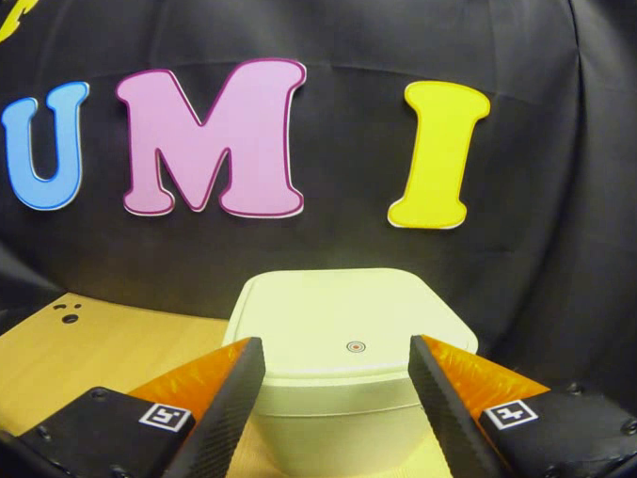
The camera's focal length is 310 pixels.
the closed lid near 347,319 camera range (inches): 9.9
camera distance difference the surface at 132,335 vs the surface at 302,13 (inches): 9.5
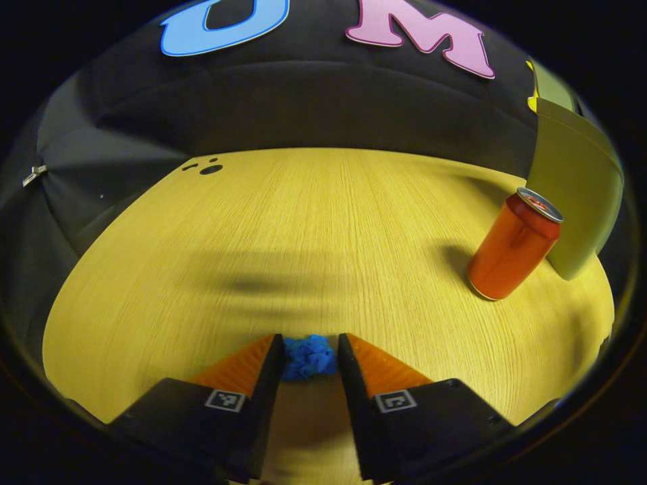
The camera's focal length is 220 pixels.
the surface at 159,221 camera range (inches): 10.0
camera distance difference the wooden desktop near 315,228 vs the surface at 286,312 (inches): 3.3
